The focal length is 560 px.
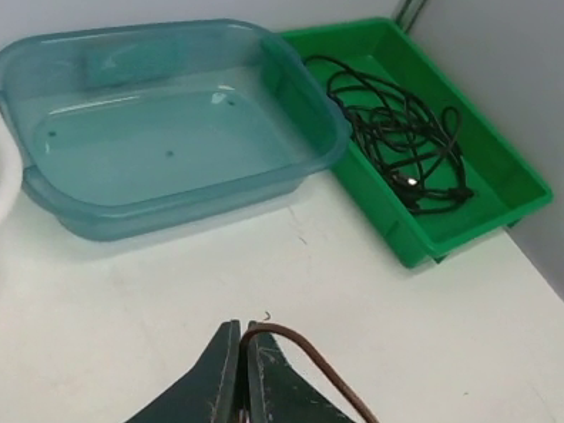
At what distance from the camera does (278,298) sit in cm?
58.7

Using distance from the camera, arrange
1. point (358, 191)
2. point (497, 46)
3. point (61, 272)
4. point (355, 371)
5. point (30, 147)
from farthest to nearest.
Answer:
point (497, 46)
point (358, 191)
point (30, 147)
point (355, 371)
point (61, 272)

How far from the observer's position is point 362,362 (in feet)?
1.872

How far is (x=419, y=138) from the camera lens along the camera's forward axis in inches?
32.24

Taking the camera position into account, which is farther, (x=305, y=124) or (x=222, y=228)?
(x=305, y=124)

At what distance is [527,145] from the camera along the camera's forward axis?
31.34 inches

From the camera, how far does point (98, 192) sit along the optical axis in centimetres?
59.9

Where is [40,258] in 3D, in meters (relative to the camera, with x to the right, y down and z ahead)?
(-0.235, 0.045, 0.528)

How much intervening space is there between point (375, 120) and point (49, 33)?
0.436 m

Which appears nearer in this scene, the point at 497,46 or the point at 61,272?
the point at 61,272

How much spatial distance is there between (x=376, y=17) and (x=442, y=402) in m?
0.581

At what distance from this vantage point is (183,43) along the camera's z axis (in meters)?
0.698

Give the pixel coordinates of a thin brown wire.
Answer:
[322,365]

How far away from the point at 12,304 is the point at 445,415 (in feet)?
1.440

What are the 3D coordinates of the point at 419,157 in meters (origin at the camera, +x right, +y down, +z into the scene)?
(0.180, -0.070, 0.759)

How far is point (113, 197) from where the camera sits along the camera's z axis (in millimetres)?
600

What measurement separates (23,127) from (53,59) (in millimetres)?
83

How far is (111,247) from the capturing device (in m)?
0.560
